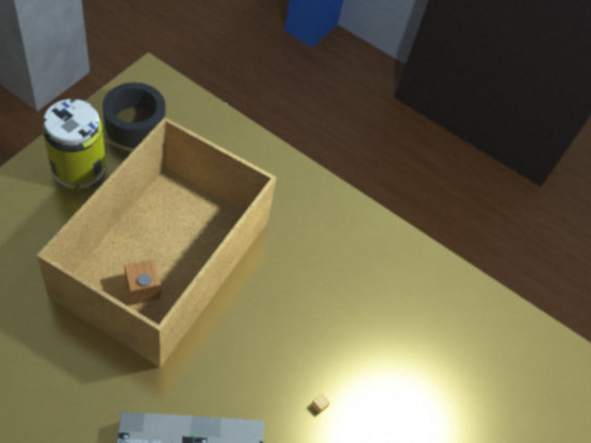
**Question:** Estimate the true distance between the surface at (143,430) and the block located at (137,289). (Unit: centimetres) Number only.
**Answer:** 20.4

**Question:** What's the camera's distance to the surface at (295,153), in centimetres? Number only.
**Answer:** 133.8

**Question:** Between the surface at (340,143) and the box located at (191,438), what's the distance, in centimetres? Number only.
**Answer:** 150.7

